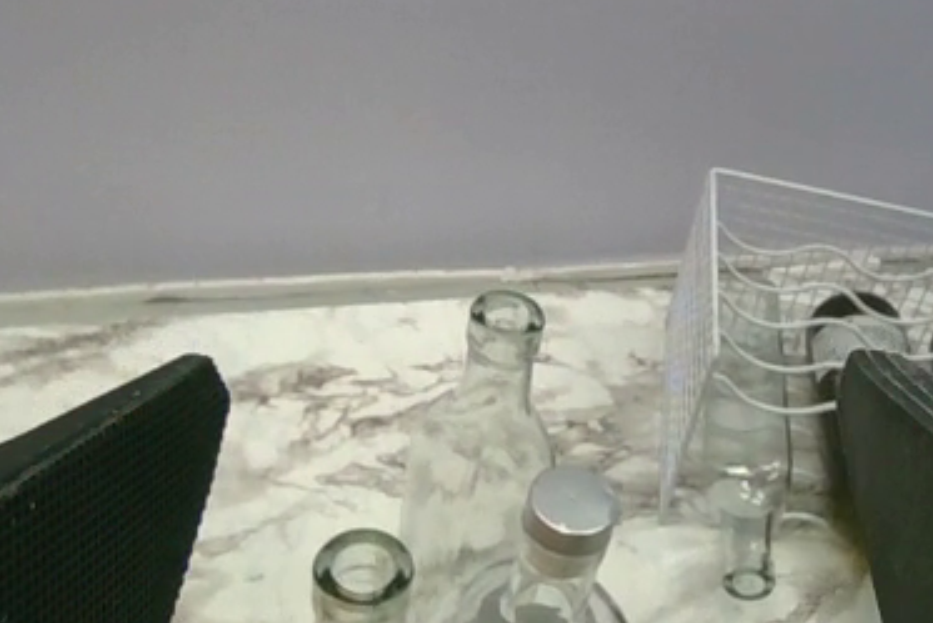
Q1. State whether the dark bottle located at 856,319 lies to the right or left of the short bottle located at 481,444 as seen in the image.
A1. right

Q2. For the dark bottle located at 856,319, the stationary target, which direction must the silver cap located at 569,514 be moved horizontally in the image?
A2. right

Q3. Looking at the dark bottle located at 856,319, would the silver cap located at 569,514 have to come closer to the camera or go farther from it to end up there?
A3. farther

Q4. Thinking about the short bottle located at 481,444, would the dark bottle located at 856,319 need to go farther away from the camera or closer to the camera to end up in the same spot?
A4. closer

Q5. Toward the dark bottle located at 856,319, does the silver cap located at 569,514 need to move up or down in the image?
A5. up

